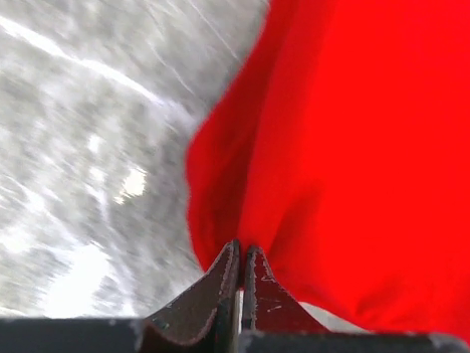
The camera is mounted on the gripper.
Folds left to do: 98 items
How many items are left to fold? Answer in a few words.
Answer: 98 items
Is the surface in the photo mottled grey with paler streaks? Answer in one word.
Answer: Yes
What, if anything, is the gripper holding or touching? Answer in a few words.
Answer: a piece of red fabric
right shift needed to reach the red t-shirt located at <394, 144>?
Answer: Yes
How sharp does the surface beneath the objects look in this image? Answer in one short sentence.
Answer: The surface looks blurry and out of focus.
